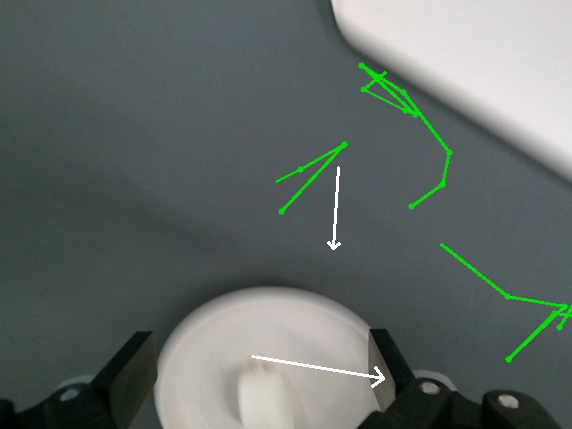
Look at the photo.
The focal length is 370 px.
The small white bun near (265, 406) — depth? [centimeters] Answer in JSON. {"result_cm": 32.4}
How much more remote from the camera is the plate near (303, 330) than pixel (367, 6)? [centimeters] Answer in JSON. {"result_cm": 5.7}
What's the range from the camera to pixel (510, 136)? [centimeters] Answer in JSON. {"result_cm": 27.0}
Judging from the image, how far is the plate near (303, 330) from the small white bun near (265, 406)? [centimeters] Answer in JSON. {"result_cm": 8.1}
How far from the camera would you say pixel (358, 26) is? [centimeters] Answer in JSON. {"result_cm": 25.6}
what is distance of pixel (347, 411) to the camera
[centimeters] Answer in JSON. {"result_cm": 32.5}
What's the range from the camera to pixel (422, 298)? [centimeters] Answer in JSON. {"result_cm": 30.5}
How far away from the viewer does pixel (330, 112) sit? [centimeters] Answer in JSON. {"result_cm": 27.5}
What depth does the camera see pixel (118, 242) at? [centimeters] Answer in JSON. {"result_cm": 30.5}
